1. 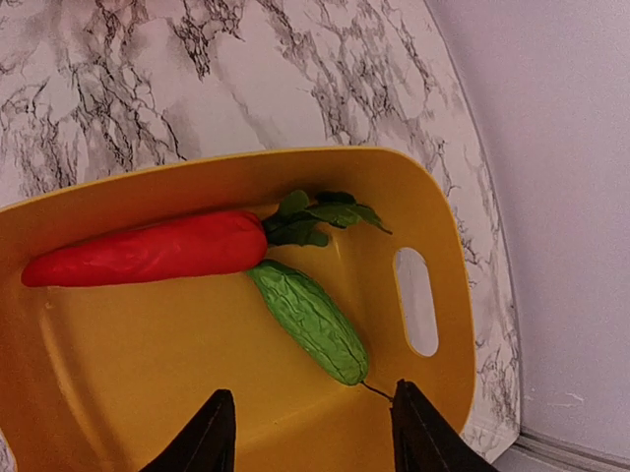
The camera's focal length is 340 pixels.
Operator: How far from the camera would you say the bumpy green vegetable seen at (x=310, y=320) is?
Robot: 9.1in.
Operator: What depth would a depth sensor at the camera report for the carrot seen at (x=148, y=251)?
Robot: 7.7in.
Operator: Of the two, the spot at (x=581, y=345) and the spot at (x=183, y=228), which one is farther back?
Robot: The spot at (x=581, y=345).
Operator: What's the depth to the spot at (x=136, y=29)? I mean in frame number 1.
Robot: 9.0in.
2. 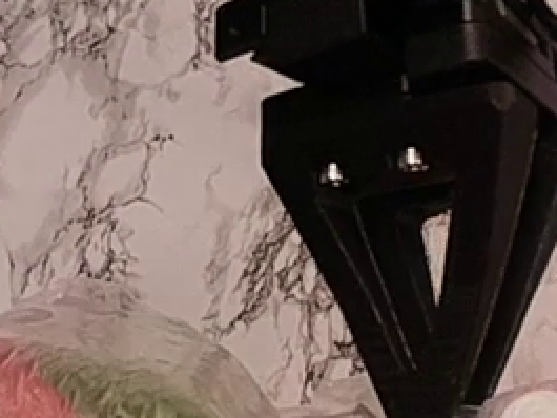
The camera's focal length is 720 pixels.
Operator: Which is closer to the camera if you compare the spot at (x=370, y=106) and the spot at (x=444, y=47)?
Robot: The spot at (x=444, y=47).
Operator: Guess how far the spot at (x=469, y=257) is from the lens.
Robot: 6.1in.
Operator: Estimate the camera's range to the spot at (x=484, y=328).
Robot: 6.2in.
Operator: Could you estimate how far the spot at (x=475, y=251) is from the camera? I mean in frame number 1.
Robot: 14.3in.
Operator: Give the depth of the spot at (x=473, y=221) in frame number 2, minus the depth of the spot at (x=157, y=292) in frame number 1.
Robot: -2.8in.
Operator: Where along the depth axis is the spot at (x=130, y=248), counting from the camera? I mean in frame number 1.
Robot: 7.6in.
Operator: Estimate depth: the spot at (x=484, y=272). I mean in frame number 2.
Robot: 6.1in.
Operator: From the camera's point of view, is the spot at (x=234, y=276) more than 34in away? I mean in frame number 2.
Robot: No.
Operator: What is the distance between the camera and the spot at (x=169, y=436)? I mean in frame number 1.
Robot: 8.4in.
